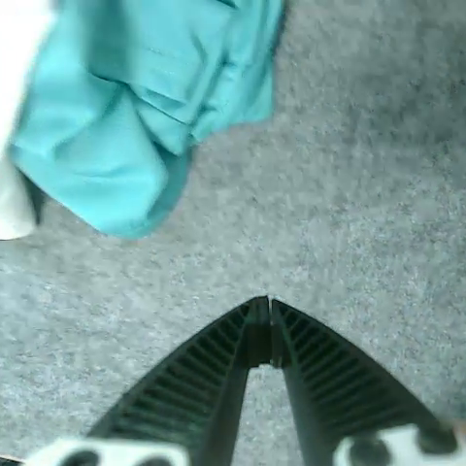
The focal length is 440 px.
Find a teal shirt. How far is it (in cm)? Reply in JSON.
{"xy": [132, 107], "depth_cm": 18.9}
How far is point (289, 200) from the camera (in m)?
0.225
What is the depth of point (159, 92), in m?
0.188
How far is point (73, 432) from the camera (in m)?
0.269
